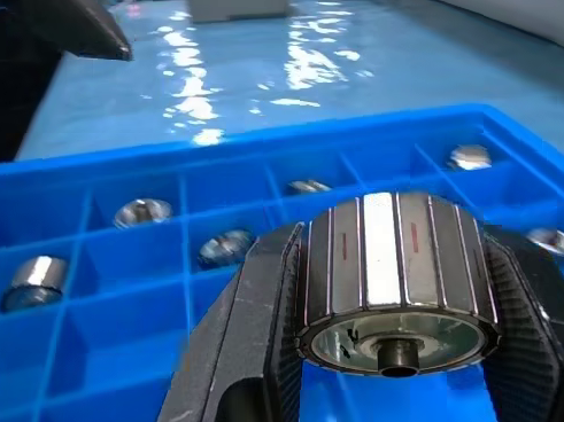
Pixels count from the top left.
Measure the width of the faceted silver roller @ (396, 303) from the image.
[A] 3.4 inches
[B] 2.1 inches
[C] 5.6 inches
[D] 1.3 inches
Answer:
[D]
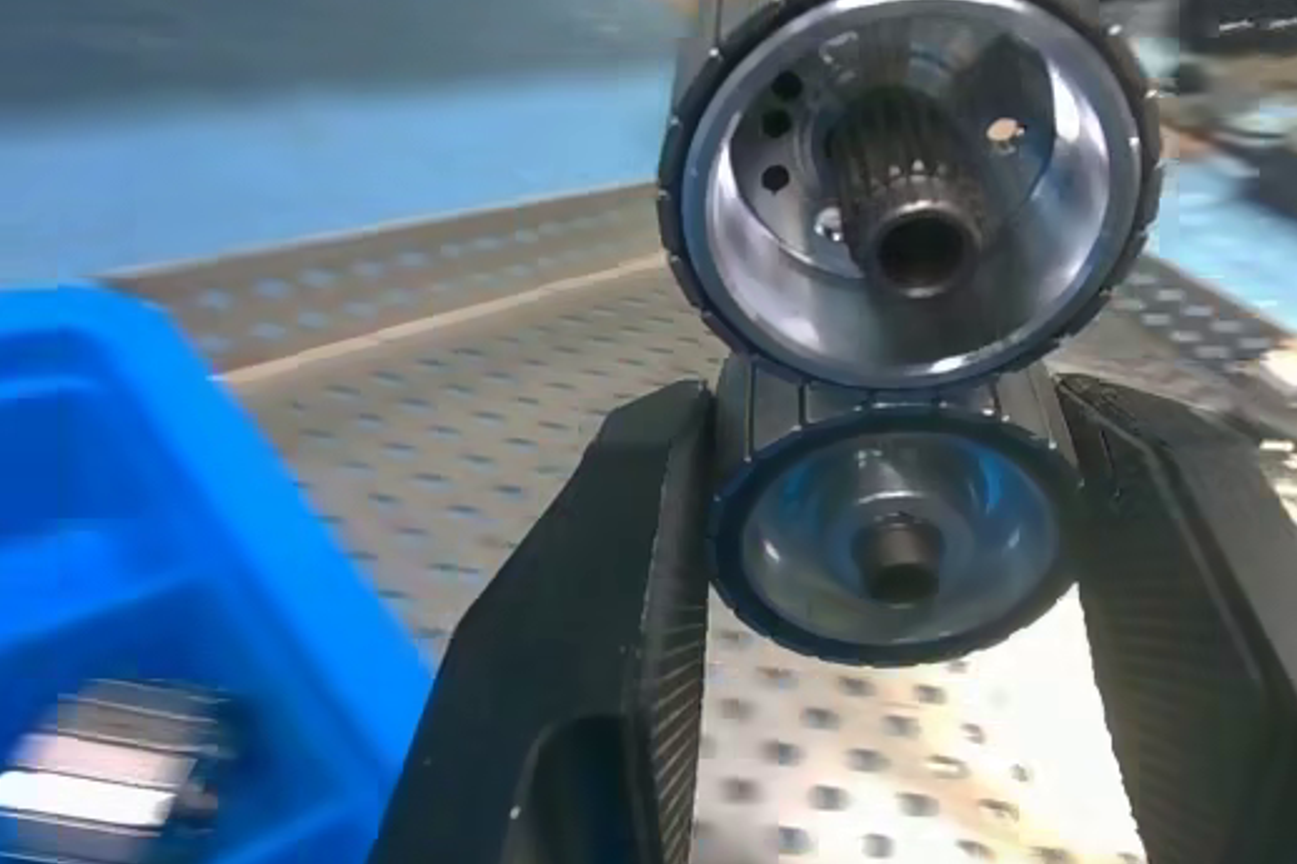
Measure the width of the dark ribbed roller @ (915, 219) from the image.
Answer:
0.4 inches
